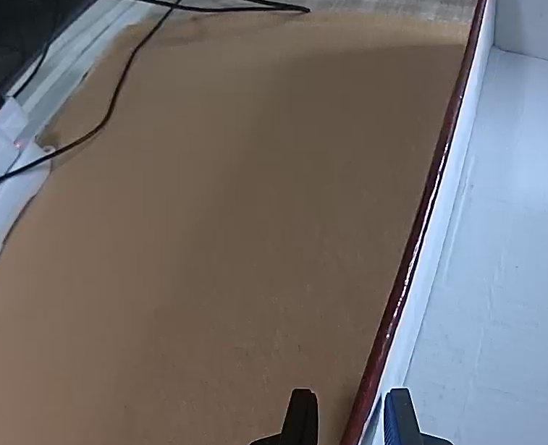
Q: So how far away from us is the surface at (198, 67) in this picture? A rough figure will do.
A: It's 32 centimeters away.
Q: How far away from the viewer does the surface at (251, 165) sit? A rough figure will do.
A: The surface at (251, 165) sits about 25 centimeters away.
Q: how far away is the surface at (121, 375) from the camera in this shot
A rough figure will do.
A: About 20 centimeters from the camera.
